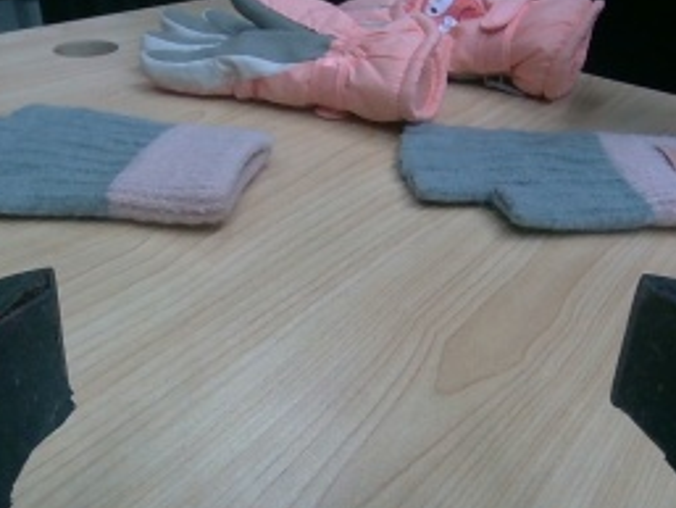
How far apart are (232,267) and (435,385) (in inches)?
3.49

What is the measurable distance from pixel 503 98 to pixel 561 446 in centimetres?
29.5

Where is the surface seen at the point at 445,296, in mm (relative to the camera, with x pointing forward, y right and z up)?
(215, 39, -16)

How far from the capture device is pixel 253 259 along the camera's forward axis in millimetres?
224

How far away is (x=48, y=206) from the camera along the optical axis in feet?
0.756

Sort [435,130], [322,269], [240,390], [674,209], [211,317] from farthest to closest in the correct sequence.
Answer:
[435,130] > [674,209] > [322,269] > [211,317] > [240,390]

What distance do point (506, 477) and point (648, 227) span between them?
0.167 meters

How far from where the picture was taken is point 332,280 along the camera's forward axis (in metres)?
0.217

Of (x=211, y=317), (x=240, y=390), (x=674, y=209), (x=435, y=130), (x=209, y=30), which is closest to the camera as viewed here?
(x=240, y=390)

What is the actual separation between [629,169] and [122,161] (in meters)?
0.243

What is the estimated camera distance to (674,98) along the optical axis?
1.414 feet

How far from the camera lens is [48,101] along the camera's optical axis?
34.5 centimetres

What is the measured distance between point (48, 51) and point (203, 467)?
0.407 m

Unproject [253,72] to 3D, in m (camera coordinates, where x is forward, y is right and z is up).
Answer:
(0.340, -0.051, 0.108)

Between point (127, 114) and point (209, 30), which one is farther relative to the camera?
point (209, 30)

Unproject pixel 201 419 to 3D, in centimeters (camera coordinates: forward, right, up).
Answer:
(15.7, -3.9, -4.7)

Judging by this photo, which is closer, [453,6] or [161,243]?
[161,243]

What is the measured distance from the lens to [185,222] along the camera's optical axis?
0.233 metres

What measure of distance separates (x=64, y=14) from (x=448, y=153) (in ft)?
5.401

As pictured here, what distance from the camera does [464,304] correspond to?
21.2 cm

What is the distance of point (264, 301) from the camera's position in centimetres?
20.3

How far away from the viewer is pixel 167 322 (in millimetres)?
189
